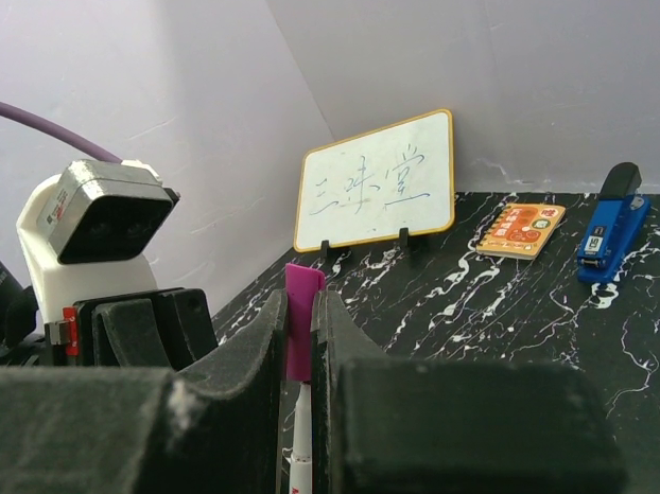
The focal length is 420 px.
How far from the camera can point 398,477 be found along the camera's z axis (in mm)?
29

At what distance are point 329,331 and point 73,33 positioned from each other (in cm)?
72.9

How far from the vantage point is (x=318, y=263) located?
2.434 ft

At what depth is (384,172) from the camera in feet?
2.293

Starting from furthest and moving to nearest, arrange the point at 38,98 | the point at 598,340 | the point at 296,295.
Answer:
1. the point at 38,98
2. the point at 598,340
3. the point at 296,295

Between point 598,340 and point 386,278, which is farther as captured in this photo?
point 386,278

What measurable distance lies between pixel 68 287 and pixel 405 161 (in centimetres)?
57.8

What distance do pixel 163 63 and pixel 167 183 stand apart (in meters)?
0.201

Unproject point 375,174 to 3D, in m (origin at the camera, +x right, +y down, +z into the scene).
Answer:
(0.076, -0.123, 0.709)

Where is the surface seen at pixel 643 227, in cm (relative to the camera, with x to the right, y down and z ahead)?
(35.2, -2.2, 46.5)

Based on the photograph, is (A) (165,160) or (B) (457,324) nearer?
(B) (457,324)

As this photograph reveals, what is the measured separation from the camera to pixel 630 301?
0.397 meters

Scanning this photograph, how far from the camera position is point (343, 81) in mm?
793

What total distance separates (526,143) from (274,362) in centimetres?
62.6

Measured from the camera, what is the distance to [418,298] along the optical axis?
54.3 centimetres

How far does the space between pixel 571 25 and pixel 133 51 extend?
628 mm

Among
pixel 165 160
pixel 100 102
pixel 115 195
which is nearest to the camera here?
pixel 115 195

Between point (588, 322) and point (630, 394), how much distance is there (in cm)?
8.3

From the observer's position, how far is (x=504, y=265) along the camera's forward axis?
1.705 ft

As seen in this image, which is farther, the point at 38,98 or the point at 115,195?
the point at 38,98

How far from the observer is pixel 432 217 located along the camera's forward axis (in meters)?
0.616

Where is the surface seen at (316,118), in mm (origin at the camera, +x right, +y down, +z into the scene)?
(-28, -273, 887)

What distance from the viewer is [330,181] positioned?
2.504ft
